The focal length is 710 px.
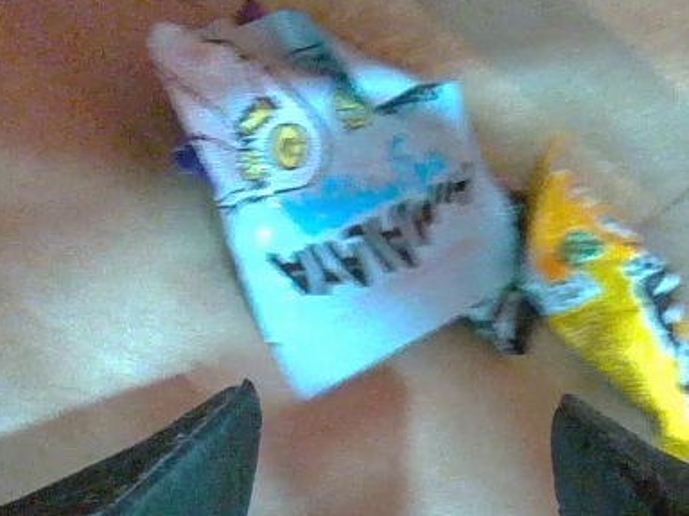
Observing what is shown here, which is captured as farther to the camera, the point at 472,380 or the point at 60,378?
the point at 472,380

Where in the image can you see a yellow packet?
(623,309)

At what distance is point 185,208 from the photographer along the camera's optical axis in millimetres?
206

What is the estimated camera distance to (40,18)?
206mm

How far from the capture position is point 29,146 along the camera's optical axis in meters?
0.192

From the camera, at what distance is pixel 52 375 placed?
0.573 ft

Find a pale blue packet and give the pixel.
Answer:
(341, 230)

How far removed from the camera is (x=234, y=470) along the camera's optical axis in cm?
13.3

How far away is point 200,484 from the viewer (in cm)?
11.2

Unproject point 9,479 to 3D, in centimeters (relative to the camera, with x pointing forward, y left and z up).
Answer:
(16.2, 7.6, -5.0)

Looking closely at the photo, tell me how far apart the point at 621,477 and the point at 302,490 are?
0.116 metres

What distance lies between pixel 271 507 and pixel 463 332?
8.9cm

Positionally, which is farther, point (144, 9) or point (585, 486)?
point (144, 9)

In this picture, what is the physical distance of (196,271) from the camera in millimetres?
201

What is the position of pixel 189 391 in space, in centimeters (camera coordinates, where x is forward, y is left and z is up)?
(18.8, 4.1, -3.6)

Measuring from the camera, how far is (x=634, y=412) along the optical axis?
0.257 meters

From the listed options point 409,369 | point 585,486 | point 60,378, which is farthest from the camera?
point 409,369
